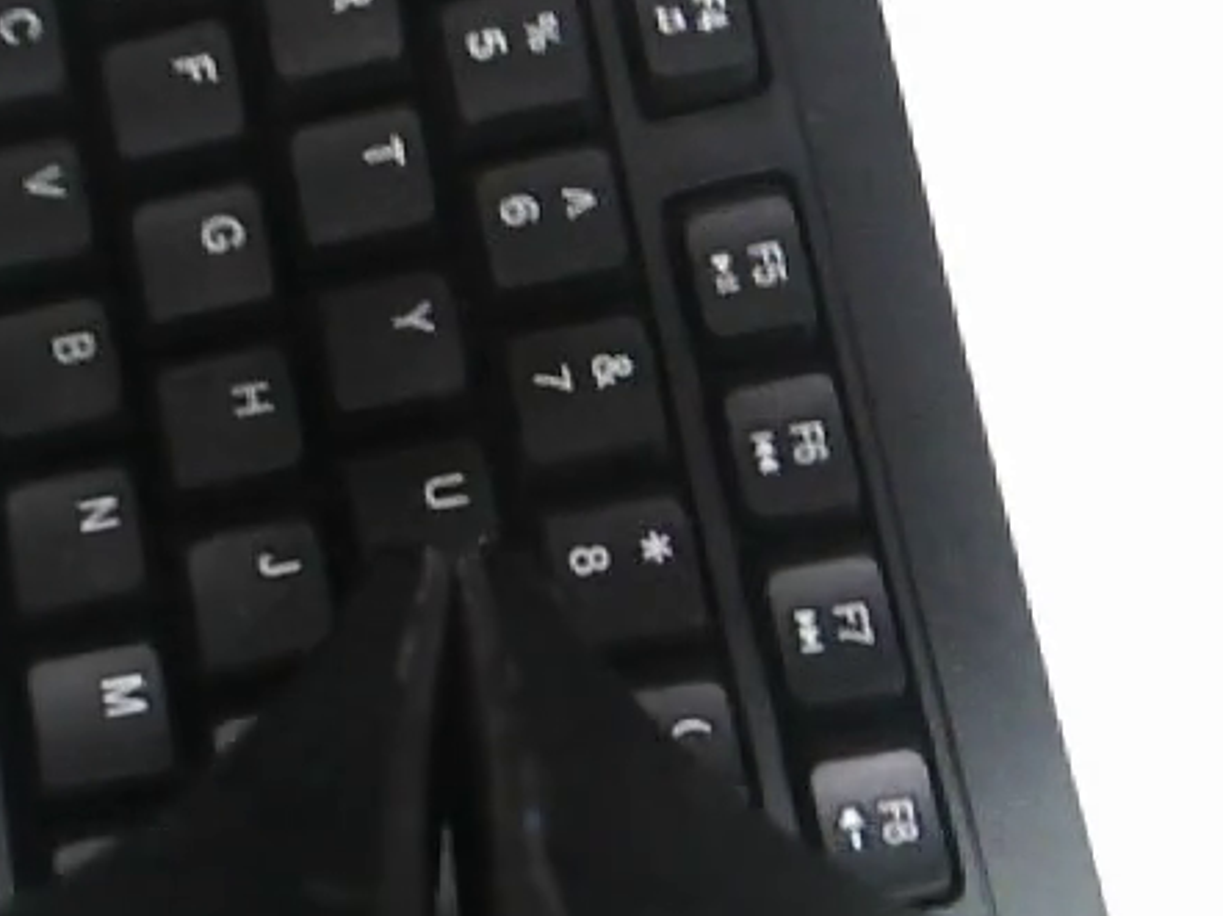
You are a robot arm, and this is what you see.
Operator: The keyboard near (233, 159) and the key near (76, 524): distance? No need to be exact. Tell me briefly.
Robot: Approximately 4 cm.
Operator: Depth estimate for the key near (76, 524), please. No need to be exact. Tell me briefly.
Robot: 15 cm or so.
